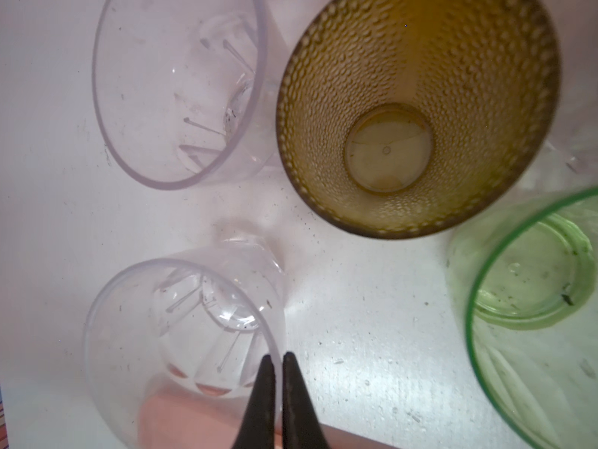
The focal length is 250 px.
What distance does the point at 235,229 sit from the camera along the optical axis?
0.615ft

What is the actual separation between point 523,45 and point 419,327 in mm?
131

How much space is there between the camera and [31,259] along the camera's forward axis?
0.283m

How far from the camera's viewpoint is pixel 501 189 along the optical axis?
0.070 metres

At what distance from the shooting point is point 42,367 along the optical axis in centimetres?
29.7

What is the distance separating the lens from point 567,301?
0.429 feet

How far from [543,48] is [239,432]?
0.372 feet

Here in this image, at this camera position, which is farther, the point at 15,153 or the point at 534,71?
the point at 15,153

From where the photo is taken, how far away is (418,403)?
0.519ft

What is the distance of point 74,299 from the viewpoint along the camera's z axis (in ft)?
0.855

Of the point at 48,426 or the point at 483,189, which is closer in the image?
the point at 483,189

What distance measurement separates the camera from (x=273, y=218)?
6.95 inches

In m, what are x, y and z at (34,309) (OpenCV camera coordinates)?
(-0.341, 0.103, 0.291)

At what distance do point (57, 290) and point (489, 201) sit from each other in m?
0.398

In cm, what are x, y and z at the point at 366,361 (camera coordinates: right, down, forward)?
(4.2, 8.2, 16.5)

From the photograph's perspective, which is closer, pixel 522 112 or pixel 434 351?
pixel 522 112

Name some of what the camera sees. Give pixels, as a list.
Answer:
- dotted amber glass [415, 117]
- green glass [551, 310]

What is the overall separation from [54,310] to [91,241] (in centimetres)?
11.7
